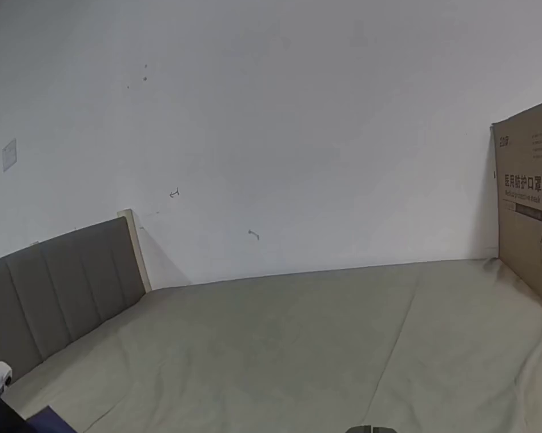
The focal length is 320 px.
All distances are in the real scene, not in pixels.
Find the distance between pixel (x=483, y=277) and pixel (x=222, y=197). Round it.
approx. 1.0 m
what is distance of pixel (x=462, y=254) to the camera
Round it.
approx. 1.0 m
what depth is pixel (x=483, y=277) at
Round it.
approx. 0.8 m
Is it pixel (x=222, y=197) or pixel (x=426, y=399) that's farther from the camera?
pixel (x=222, y=197)
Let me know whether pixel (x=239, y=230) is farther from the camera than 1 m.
yes
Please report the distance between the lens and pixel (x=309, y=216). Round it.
approx. 1.2 m
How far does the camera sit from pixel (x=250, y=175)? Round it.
approx. 1.3 m
